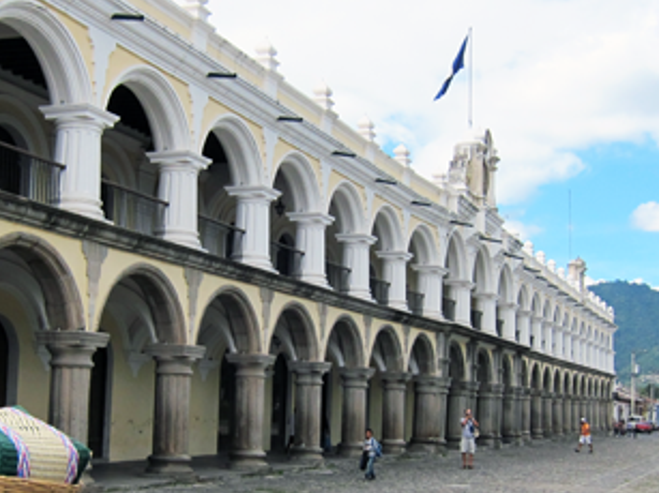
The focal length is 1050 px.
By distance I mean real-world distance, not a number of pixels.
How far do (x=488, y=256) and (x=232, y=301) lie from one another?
18318 millimetres

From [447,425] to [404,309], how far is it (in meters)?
8.00

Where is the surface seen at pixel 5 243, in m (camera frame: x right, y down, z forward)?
(-4.32, -0.04, 13.82)

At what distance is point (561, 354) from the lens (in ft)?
174

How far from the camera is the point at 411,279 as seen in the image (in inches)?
1326

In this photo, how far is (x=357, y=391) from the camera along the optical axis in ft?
84.6

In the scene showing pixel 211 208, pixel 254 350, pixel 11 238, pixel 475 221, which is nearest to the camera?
pixel 11 238

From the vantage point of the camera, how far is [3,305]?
1797 centimetres

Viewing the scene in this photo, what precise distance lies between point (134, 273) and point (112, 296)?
4.44 m

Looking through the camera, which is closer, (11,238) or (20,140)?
(11,238)

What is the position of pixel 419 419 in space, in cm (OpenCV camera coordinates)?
(263, 505, 3047)

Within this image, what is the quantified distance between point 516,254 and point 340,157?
18.1m

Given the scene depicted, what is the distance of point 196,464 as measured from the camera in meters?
21.6

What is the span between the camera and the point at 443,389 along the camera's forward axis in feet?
102

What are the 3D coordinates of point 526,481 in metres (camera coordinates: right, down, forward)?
(3.92, 4.68, 20.77)

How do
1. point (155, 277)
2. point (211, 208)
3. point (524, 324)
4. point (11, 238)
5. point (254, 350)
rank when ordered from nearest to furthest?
1. point (11, 238)
2. point (155, 277)
3. point (254, 350)
4. point (211, 208)
5. point (524, 324)

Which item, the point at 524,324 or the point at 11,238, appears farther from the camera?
the point at 524,324

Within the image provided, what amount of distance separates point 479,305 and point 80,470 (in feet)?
115

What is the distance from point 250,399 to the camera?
2048cm

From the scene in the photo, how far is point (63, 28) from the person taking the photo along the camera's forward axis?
1521 cm

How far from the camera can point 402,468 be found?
24.1m

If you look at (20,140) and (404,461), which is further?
(404,461)

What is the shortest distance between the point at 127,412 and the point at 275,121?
677 cm
